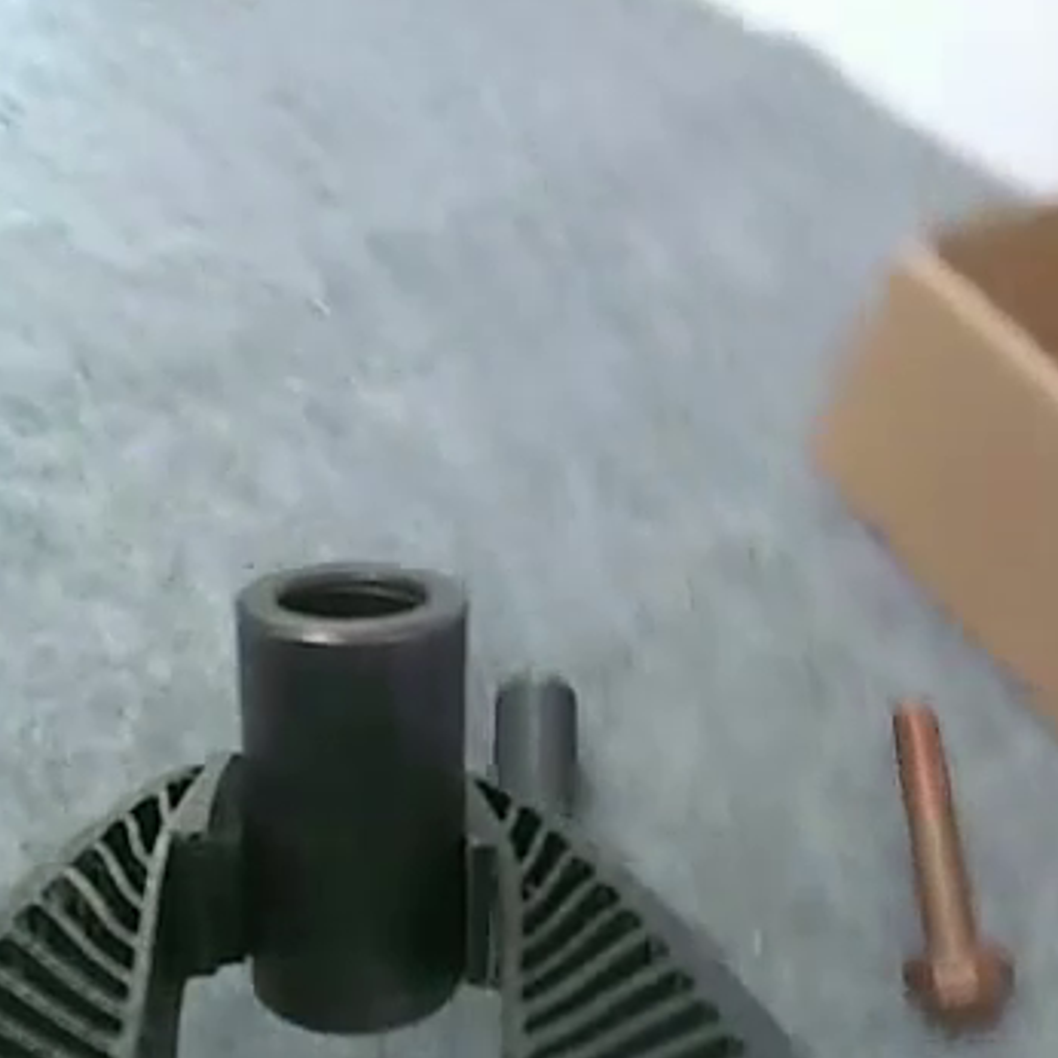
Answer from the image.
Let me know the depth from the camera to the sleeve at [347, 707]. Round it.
The camera is 5 in from the sleeve at [347, 707].
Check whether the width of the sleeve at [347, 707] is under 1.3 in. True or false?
true
